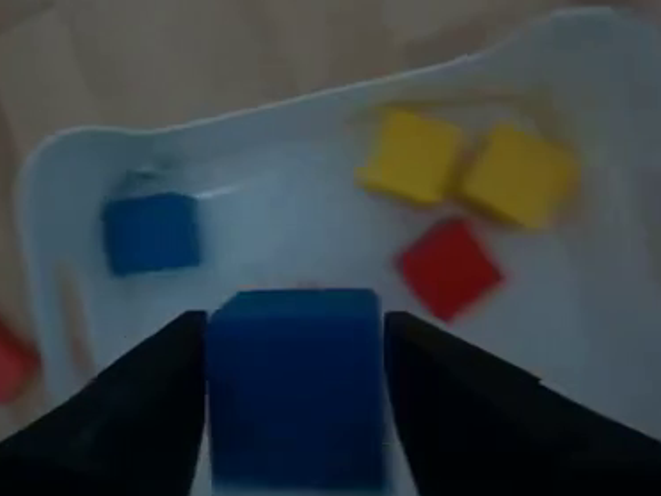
### What depth would a depth sensor at the camera report for the point at (x=178, y=162)? [inches]
From the viewpoint of this photo, the point at (x=178, y=162) is 9.3 inches away.

### If I'm looking through this camera, how far away is the point at (x=542, y=175)? [inches]
The estimated depth of the point at (x=542, y=175) from the camera is 8.4 inches.

### In this picture, how far from the camera is the point at (x=175, y=287)? [inches]
Seen from the camera, the point at (x=175, y=287) lies at a depth of 9.7 inches.

### Which of the point at (x=57, y=351) and the point at (x=381, y=207) is at the front, depth-wise?
Comparing the point at (x=57, y=351) with the point at (x=381, y=207), the nearer to the camera is the point at (x=57, y=351).

### Is it more than 7 inches from the camera to the point at (x=427, y=0)?
Yes.

### Can you measure the point at (x=542, y=175) to the point at (x=381, y=207)? [inches]
The point at (x=542, y=175) and the point at (x=381, y=207) are 2.5 inches apart.

### Estimate the distance from the camera to the point at (x=286, y=134). [inches]
Relative to the camera, the point at (x=286, y=134) sits at a depth of 9.1 inches.

### Can you estimate how far the point at (x=57, y=351) is from the point at (x=175, y=287)? [inches]
The segment joining the point at (x=175, y=287) and the point at (x=57, y=351) has a length of 2.8 inches.

